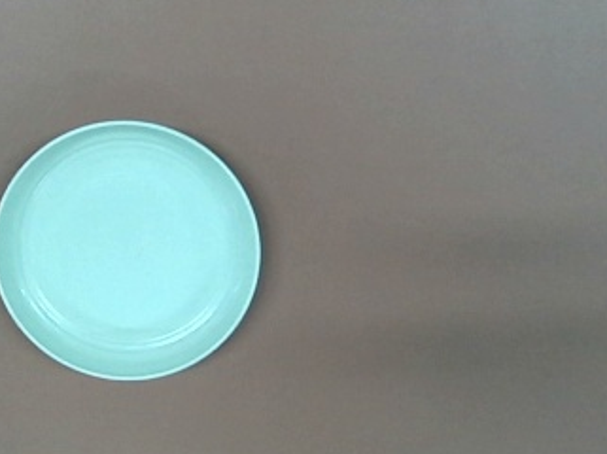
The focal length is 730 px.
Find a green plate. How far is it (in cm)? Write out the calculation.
Location: (127, 250)
Opposite edges: (126, 122), (126, 379)
Apparent span = 379 − 122 = 257 px
Physical span ≈ 19.8 cm
Distance = focal length × physical span ÷ apparent span = 730 × 19.8 ÷ 257 = 56.2 cm
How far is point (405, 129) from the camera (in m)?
0.549
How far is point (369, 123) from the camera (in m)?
0.548
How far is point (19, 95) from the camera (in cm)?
54.2
